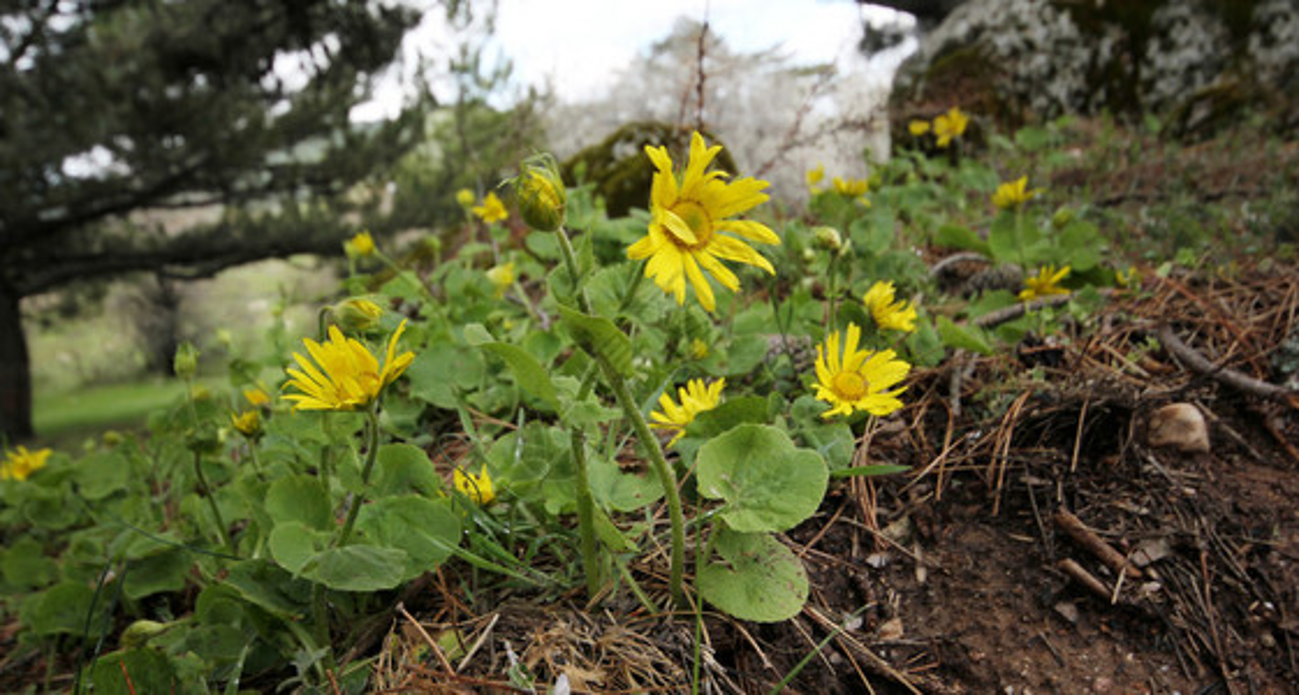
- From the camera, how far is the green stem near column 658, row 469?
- 26.6 cm.
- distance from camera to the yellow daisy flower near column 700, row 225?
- 26.4 cm.
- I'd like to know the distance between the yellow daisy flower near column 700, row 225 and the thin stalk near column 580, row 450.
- 8.1 cm.
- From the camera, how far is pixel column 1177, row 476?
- 34.6 cm.
